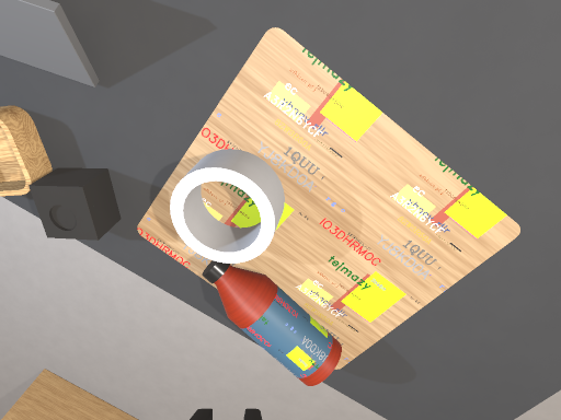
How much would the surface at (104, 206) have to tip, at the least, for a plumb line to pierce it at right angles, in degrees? 90
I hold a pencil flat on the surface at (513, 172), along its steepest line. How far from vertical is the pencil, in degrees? 90
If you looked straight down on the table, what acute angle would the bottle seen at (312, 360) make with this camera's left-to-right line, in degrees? 44
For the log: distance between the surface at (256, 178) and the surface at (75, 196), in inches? 7
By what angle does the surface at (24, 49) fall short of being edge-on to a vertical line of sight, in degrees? 49
